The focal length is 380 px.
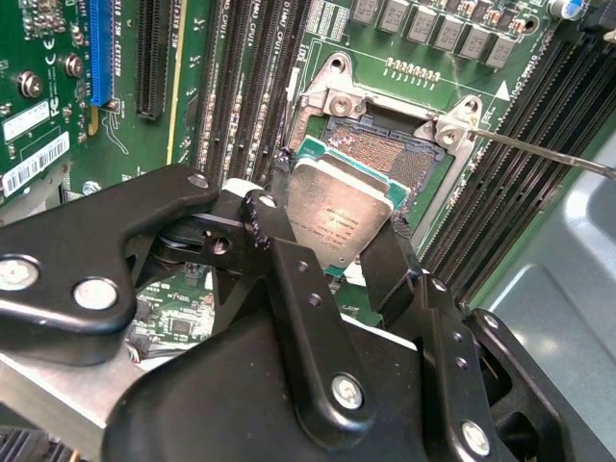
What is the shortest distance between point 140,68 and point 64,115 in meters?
0.031

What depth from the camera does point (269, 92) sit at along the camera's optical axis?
149mm

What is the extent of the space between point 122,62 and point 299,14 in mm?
70

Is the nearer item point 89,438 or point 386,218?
point 89,438

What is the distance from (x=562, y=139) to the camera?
159mm

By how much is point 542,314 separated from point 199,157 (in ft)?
0.559

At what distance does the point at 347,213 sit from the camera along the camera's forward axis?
13.7cm

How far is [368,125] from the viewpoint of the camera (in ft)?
0.508

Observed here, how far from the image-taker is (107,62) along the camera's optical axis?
0.141 m

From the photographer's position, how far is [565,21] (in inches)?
5.22

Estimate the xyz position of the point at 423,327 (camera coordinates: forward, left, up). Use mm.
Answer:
(98, -30, -26)

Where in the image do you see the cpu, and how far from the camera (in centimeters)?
[338,214], 13.8 centimeters

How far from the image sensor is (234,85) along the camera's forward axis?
14.7 cm

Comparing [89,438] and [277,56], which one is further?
[277,56]

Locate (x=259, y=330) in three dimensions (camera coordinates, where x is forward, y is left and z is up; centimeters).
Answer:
(7.4, 0.9, -2.0)

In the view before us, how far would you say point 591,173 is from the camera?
0.167 meters

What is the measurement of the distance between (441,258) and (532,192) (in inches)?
2.05

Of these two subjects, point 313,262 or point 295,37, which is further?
point 295,37
